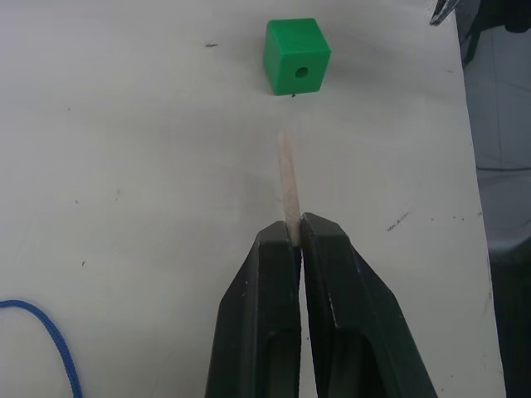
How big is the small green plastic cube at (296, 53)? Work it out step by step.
Physical span ≈ 4.0 cm
Endpoints: (295, 19), (299, 92)
Span in pixels = √((299 − 295)² + (92 − 19)²) = 73 px
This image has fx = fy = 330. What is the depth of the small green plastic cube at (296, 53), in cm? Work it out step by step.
Distance from the camera = focal length × physical span / span in pixels = 330 × 4.0 / 73 = 18.1 cm
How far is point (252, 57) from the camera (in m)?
0.20
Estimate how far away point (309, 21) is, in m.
0.18
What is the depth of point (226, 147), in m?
0.17
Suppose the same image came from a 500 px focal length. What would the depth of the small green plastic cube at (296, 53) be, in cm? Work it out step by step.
Distance from the camera = focal length × physical span / span in pixels = 500 × 4.0 / 73 = 27.4 cm
